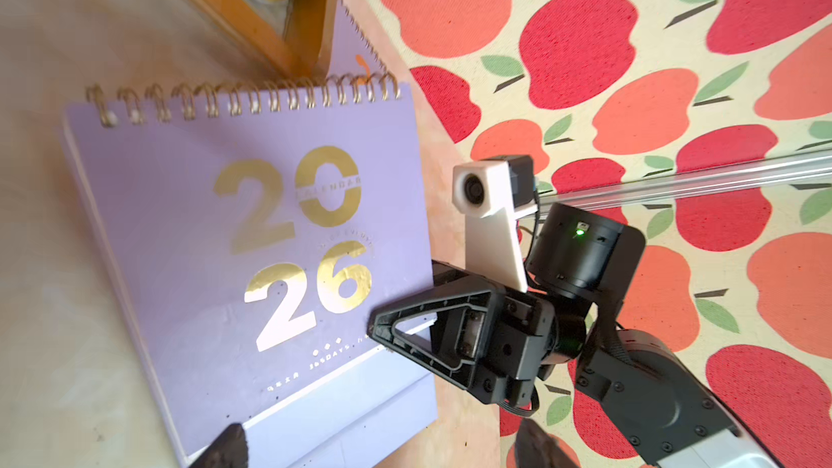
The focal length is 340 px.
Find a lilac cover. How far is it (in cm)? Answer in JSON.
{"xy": [144, 170], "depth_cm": 11.6}
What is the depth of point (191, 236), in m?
0.128
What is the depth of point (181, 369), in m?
0.134
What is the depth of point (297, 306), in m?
0.157
